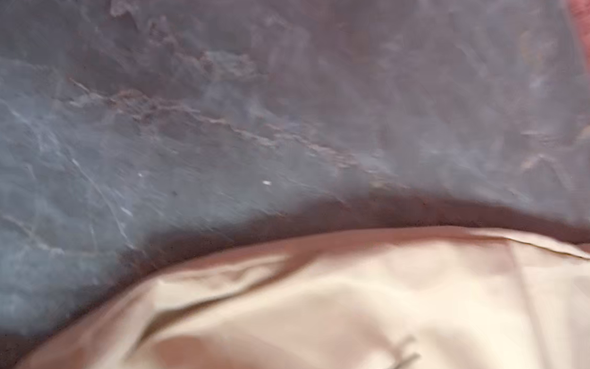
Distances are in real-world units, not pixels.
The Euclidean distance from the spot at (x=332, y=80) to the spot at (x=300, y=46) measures 0.02 metres.
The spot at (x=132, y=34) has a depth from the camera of 0.14 metres.
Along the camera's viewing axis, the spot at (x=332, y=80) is 0.17 metres out.
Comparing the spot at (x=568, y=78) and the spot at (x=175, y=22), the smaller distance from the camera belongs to the spot at (x=175, y=22).
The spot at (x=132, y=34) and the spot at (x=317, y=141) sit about 0.08 metres from each other.
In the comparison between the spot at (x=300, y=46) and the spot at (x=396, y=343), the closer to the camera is the spot at (x=300, y=46).
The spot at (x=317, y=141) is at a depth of 0.17 metres.
